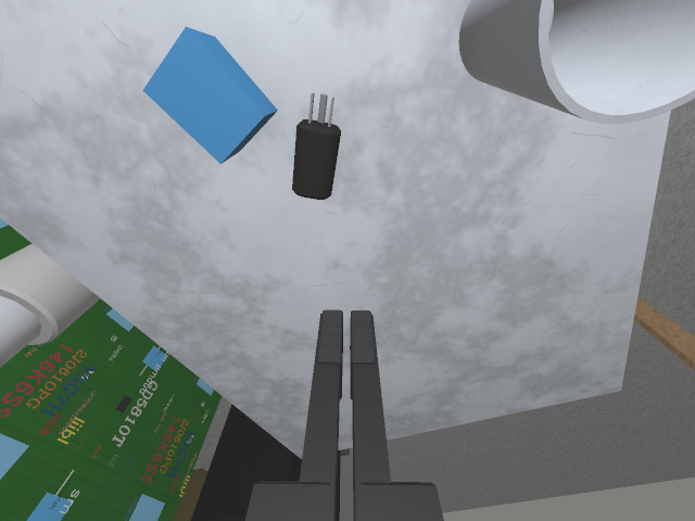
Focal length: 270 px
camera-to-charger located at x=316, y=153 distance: 0.178 meters
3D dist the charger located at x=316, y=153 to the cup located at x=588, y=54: 0.153 meters
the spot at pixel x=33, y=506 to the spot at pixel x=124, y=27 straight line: 0.596 meters
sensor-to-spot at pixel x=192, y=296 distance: 0.285 meters
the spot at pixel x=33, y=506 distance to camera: 0.372 meters
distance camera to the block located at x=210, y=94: 0.155 meters
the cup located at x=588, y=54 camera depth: 0.140 meters
